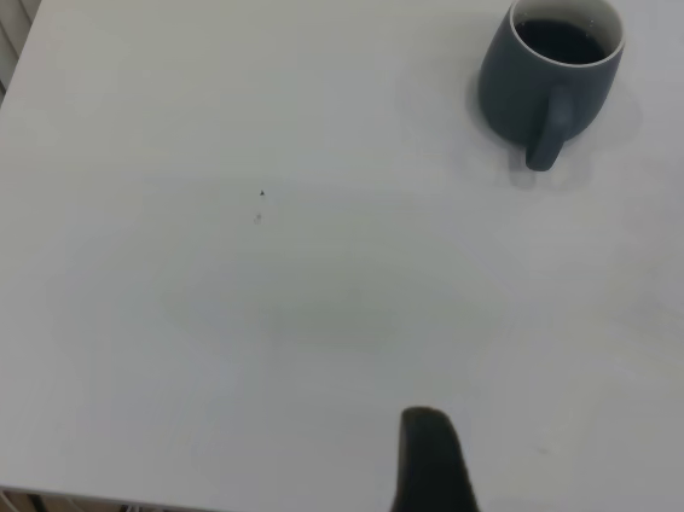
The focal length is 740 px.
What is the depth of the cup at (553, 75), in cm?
52.0
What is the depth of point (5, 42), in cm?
92.8
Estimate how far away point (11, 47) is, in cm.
93.9
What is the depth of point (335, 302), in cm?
50.4
